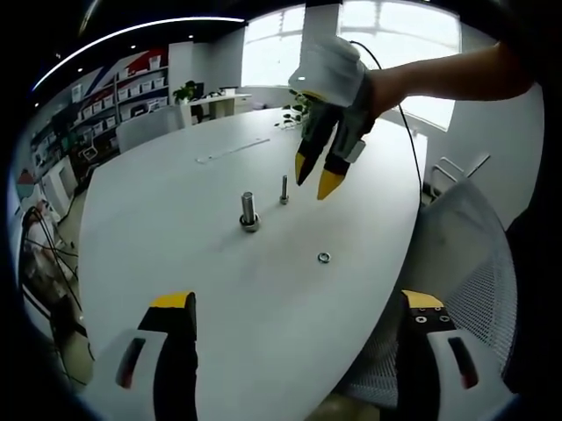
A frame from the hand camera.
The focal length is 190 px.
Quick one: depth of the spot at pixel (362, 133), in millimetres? Approximately 190 mm.
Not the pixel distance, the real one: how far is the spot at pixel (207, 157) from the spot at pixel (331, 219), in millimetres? Approximately 442 mm.
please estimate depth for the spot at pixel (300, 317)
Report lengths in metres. The depth is 0.200 m.
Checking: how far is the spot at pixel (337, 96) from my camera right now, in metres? Estimated at 0.152 m.
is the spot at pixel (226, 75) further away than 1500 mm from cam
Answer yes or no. Yes
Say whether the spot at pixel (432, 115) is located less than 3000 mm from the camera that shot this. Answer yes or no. Yes
